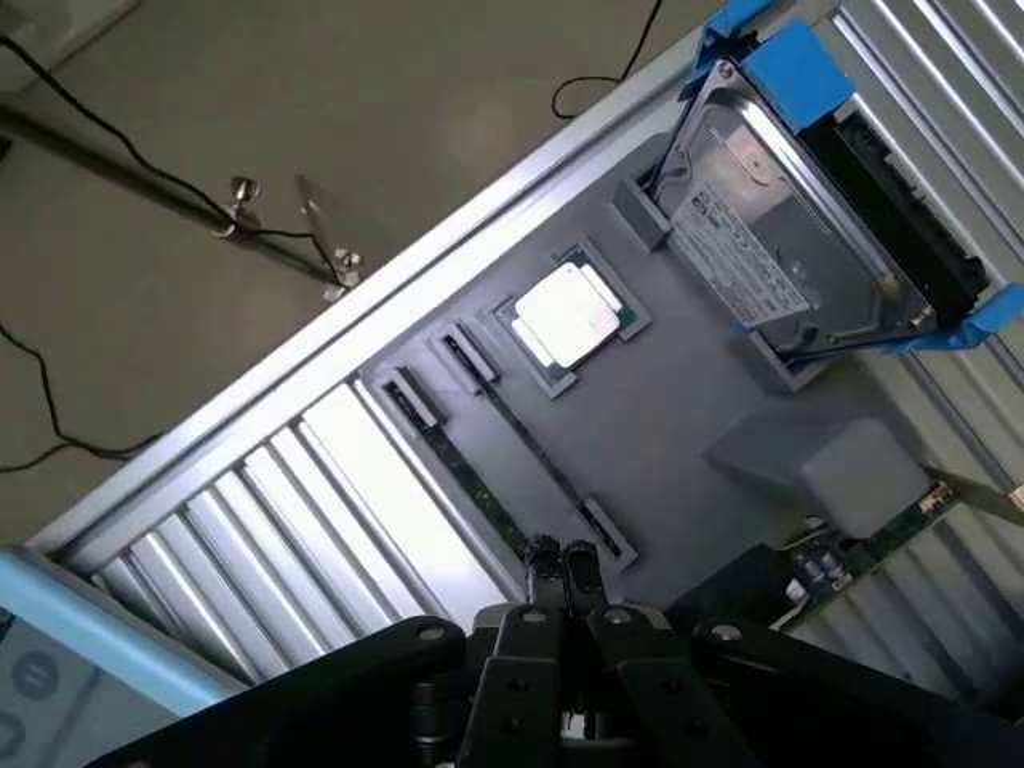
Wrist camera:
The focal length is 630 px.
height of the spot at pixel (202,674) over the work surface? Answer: 3.5 centimeters
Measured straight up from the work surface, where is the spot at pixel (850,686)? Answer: 24.3 centimeters
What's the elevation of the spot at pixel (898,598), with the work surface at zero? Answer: 0.0 centimeters
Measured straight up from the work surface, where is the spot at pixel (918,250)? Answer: 15.6 centimeters
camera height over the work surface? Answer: 33.3 centimeters
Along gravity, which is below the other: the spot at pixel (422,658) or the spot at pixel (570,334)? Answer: The spot at pixel (570,334)
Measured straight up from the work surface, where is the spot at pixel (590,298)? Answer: 2.1 centimeters
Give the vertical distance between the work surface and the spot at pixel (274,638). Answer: 0.0 centimeters
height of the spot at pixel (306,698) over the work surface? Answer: 24.9 centimeters
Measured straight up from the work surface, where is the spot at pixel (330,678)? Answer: 24.4 centimeters
